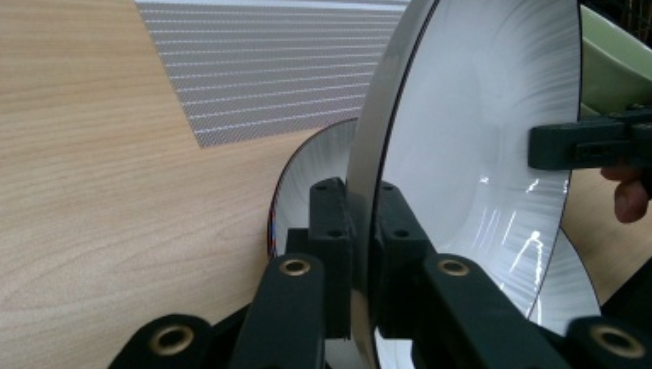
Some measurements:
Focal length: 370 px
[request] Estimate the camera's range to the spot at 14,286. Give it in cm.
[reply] 14.7 cm
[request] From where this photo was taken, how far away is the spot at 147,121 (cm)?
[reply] 22.0 cm
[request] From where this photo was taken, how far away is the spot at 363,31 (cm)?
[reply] 37.7 cm
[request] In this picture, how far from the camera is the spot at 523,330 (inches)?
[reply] 2.1 in
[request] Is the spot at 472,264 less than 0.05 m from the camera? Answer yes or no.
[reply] no
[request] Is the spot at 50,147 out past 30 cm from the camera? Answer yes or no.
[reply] no
